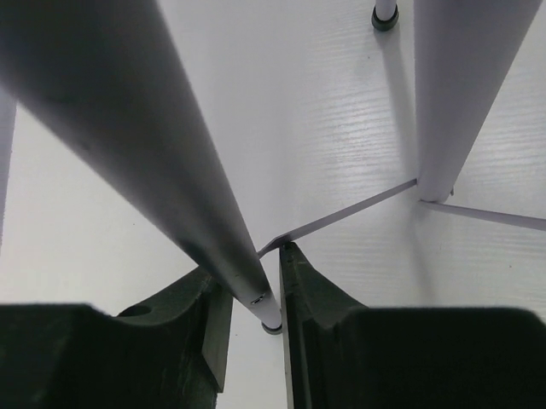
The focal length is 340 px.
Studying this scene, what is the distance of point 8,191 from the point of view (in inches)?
15.12

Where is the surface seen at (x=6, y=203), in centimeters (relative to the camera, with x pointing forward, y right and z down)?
(38.2, -31.1, -0.6)

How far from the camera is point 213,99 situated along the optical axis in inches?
12.09

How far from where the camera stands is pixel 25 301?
0.355m

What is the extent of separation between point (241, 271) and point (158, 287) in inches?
9.27

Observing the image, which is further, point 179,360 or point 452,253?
point 452,253

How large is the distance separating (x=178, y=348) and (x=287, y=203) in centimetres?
21.6

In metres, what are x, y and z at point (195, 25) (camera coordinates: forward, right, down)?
(0.323, -0.078, -0.179)

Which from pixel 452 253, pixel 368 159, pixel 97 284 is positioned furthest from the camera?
pixel 97 284

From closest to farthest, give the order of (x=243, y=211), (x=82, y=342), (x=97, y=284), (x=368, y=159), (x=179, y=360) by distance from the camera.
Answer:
1. (x=82, y=342)
2. (x=179, y=360)
3. (x=368, y=159)
4. (x=243, y=211)
5. (x=97, y=284)

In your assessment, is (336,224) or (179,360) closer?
(179,360)

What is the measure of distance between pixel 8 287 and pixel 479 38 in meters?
0.467

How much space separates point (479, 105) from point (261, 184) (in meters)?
0.194

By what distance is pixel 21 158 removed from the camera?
38.2 centimetres

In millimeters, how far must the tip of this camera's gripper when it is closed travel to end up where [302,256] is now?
30

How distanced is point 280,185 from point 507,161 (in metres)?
0.163

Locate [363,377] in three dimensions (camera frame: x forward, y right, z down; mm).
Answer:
(32, 9, 17)

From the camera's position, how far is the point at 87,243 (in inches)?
13.20

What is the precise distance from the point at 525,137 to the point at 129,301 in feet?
1.133

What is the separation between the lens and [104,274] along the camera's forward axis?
324 mm

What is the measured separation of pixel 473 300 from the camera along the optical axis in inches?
8.73

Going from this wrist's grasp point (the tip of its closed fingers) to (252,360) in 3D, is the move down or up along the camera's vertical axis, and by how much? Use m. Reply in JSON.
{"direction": "down", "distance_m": 0.103}

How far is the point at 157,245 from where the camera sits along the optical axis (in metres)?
0.308

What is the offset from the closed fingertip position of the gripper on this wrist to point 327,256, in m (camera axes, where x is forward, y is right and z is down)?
(0.107, 0.046, 0.018)

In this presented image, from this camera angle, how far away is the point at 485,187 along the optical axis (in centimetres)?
22.8

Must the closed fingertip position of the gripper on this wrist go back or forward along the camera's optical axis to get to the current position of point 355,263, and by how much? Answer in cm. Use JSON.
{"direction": "forward", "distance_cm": 10.0}

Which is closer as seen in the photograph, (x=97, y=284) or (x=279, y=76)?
(x=279, y=76)
